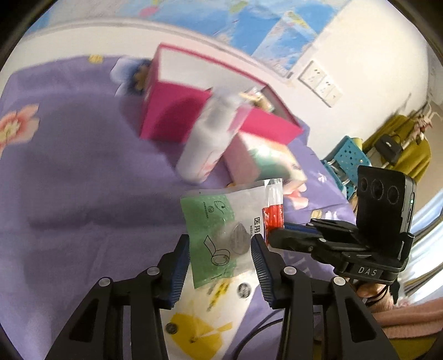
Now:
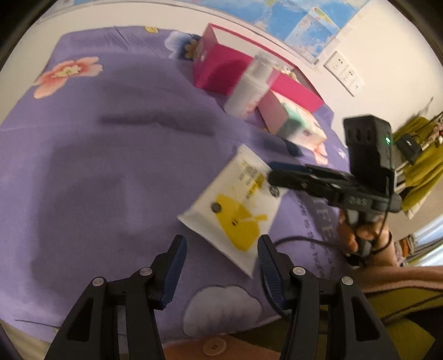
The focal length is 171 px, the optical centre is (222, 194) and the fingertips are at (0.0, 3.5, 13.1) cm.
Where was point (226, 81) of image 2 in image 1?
[178, 125]
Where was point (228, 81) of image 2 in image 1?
[181, 125]
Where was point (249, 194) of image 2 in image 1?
[211, 305]
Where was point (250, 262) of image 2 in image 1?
out of view
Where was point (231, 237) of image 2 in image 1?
[190, 353]
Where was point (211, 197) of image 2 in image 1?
[166, 318]
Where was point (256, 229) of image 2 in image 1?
[218, 341]
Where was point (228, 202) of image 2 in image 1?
[185, 320]
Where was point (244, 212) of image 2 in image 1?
[204, 327]
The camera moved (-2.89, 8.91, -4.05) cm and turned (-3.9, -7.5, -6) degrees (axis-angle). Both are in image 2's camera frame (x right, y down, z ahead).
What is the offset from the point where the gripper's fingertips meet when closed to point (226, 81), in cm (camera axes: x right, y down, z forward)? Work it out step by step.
Same point in image 1: (178, 125)
Lens distortion: too large to triangulate
Depth by eye ≈ 25.7 cm
Right of the camera ≈ 0.8 cm
Down from the camera ≈ -20.1 cm
From the fingertips = (right, down, depth) − fingertips = (0.8, -20.1, 25.7) − (0.0, 3.5, 13.1) = (0.8, -23.6, 12.6) cm
Between the fingers? no
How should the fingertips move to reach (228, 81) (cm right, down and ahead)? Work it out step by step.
Same point in image 1: (181, 125)
Lens distortion: too large to triangulate
Depth by eye ≈ 25.8 cm
Right of the camera ≈ 1.2 cm
Down from the camera ≈ -20.2 cm
From the fingertips = (right, down, depth) − fingertips = (1.2, -20.2, 25.8) − (0.0, 3.5, 13.1) = (1.2, -23.7, 12.7) cm
Between the fingers? no
